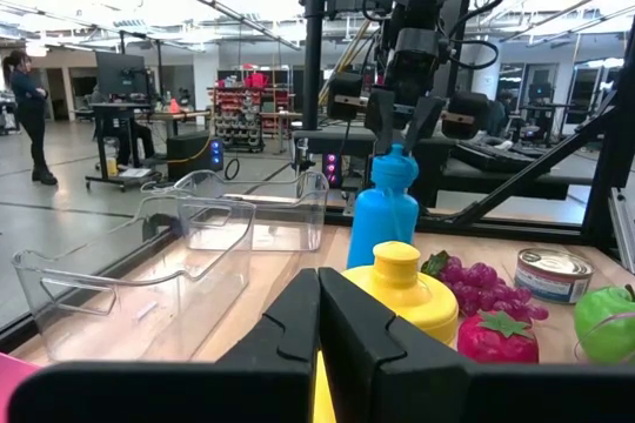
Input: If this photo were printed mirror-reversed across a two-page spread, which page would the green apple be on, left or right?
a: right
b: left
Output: b
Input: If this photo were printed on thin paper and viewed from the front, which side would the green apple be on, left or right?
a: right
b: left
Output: a
